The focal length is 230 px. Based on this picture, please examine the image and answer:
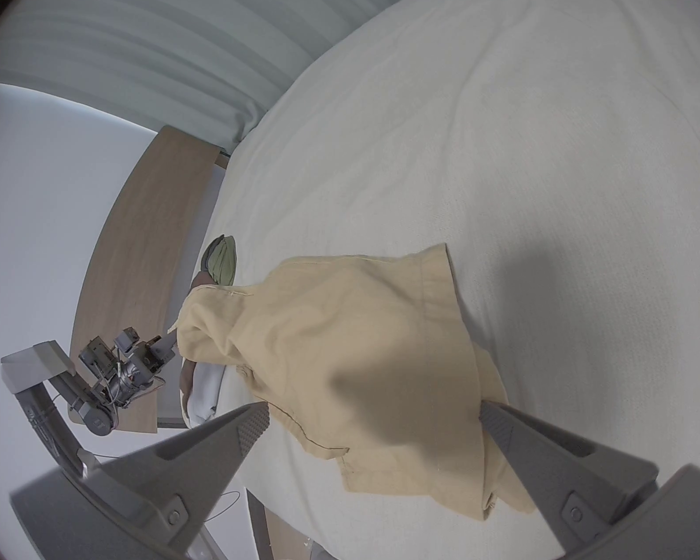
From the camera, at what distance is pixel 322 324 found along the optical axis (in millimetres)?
153

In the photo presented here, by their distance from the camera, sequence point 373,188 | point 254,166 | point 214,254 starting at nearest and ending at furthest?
point 373,188 → point 214,254 → point 254,166

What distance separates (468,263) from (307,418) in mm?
152

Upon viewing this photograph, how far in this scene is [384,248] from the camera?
210 mm

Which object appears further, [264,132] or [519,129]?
[264,132]

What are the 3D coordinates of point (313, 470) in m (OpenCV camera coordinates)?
(-0.045, 0.208, 0.205)

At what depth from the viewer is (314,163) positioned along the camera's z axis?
0.37 metres

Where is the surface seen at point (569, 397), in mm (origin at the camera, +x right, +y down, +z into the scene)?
(121, 65, 83)

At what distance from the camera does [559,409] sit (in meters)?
0.09

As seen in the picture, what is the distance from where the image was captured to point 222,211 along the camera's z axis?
0.83 m

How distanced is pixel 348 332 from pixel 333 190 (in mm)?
225

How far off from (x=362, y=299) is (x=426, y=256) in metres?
0.07

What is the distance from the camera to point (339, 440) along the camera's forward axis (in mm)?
120

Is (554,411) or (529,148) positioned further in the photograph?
(529,148)

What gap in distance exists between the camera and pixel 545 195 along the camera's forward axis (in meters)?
0.12

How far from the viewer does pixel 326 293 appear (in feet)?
0.54

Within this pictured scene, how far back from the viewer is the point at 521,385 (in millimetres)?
105

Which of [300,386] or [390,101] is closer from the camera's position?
[300,386]

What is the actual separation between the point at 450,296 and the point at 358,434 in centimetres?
10.4

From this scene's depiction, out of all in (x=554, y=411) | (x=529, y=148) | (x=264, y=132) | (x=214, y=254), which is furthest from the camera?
(x=264, y=132)

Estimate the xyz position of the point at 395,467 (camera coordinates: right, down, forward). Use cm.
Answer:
(3.3, 14.8, 14.5)

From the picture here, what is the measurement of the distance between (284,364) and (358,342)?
68mm

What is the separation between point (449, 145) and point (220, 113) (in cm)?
136.0
